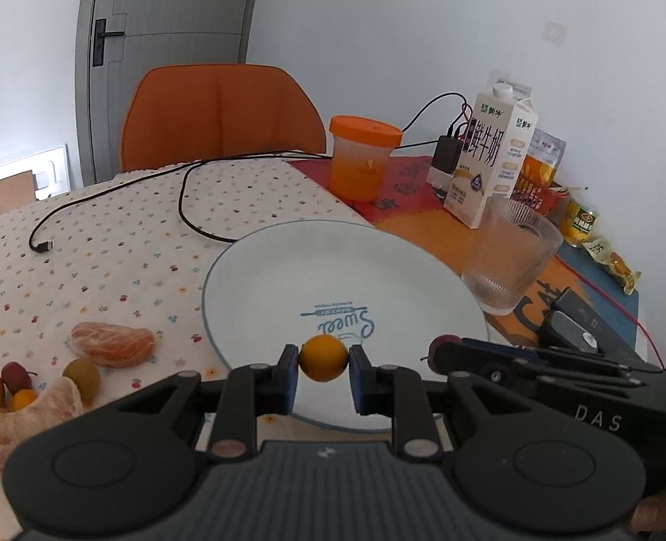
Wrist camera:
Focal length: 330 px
- lens-to-white plate at (286, 263) distance: 10.9 inches
- the orange chair at (219, 113) camera distance: 26.0 inches
- closer to camera (the milk carton at (491, 150) vs the small orange fruit at (323, 358)): the small orange fruit
- the green fruit at (81, 375) z distance from camera: 5.9 inches
- the orange-lidded jar at (363, 163) camera depth: 16.9 inches
